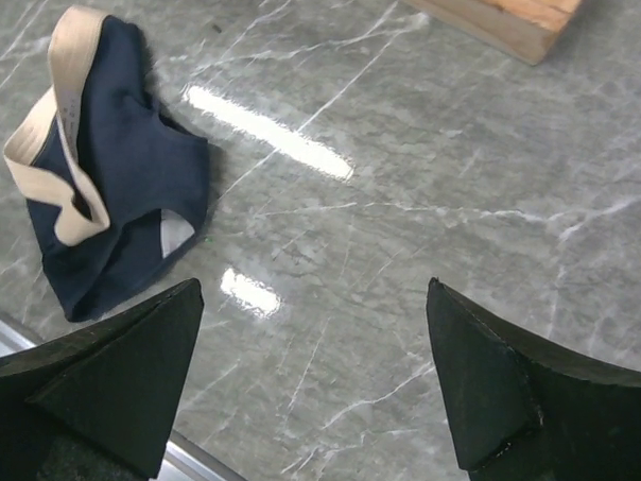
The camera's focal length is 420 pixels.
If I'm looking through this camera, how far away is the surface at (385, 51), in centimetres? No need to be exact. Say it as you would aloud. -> Thirty-six centimetres
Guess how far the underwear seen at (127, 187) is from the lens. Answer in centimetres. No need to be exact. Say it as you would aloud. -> Thirty-nine centimetres
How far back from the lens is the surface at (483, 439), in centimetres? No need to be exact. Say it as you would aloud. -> Nine centimetres
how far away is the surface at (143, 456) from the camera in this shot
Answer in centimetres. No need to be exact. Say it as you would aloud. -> Eleven centimetres
